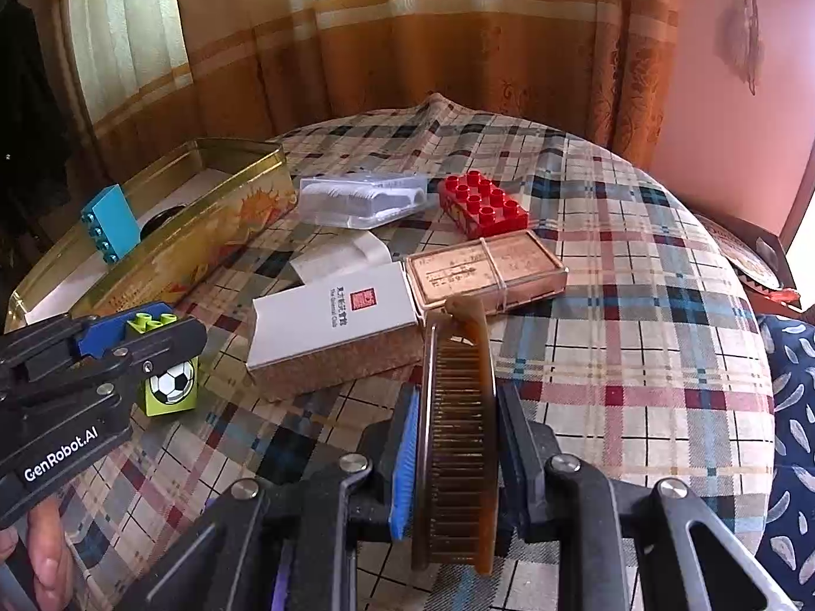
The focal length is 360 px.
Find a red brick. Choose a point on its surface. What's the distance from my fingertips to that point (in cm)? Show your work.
Where the fingertips would meet: pixel (458, 401), depth ~ 12.9 cm
Red brick: pixel (483, 205), depth ~ 21.1 cm
Forward = object depth - fingertip depth = 21.1 - 12.9 = 8.2 cm
Right of the fingertips ~ 1.6 cm
Down from the fingertips ~ -9.4 cm
Total distance = sqrt(forward**2 + right**2 + down**2) = sqrt(8.2**2 + 1.6**2 + (-9.4)**2) = 12.6 cm
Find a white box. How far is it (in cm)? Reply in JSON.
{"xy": [333, 329], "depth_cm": 14.1}
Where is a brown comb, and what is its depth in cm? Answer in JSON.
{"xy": [459, 438], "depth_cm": 10.1}
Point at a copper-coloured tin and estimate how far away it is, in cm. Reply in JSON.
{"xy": [486, 267], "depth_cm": 17.2}
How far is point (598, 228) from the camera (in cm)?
20.7
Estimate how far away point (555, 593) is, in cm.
8.0
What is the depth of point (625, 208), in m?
0.218
